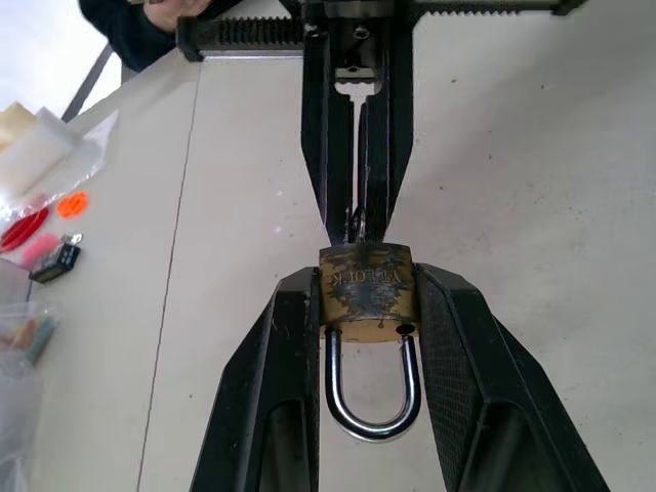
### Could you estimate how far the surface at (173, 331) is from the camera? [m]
Maybe 0.273 meters.

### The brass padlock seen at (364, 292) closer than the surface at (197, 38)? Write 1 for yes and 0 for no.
1

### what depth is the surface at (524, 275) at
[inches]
Roughly 6.9 inches.

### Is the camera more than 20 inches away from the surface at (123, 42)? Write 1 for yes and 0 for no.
1

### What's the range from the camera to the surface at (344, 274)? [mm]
Around 94 millimeters.

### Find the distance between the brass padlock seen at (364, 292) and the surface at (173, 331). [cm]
approx 21.9 centimeters

